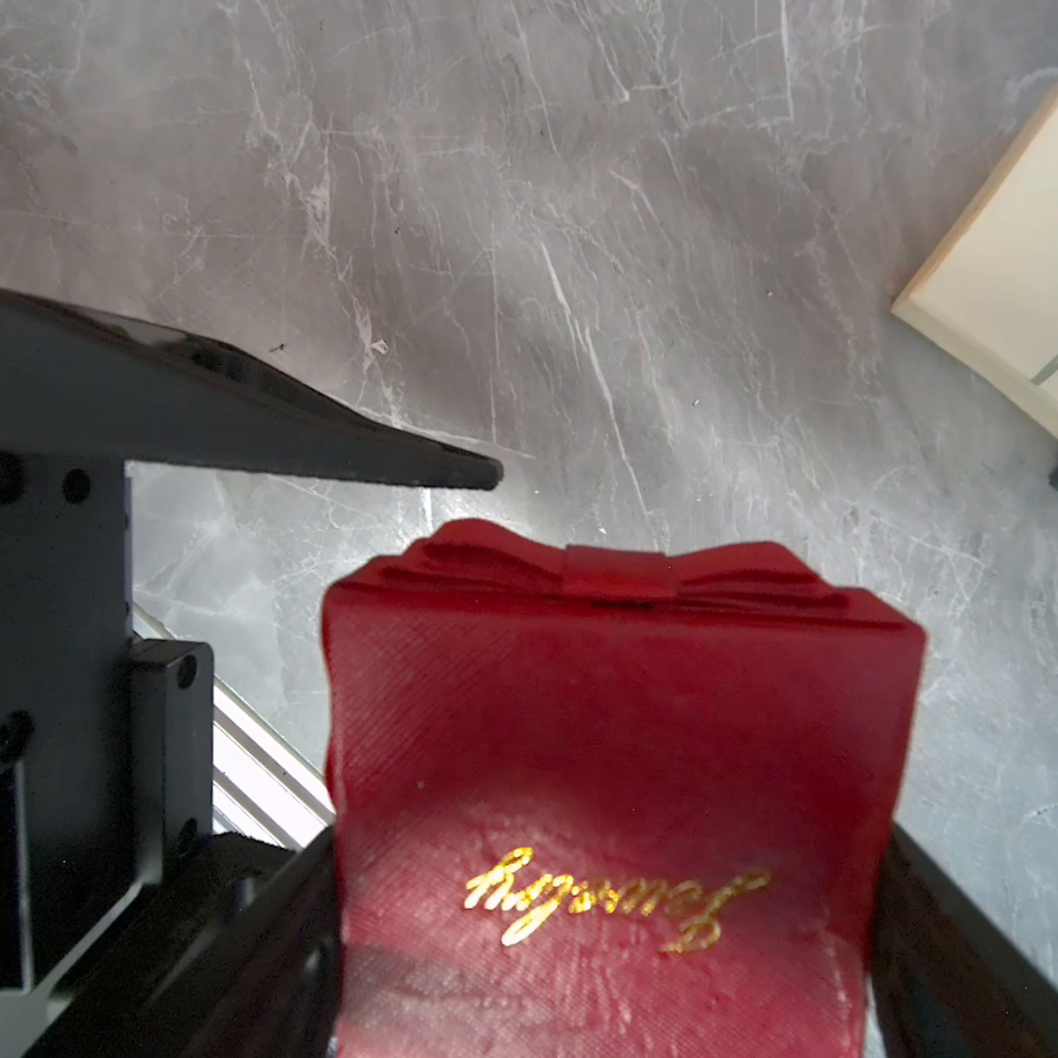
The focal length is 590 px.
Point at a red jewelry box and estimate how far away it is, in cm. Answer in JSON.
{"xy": [617, 755], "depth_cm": 8.2}
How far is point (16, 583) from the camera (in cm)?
9.8
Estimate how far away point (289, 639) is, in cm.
31.8
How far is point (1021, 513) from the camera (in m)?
0.250
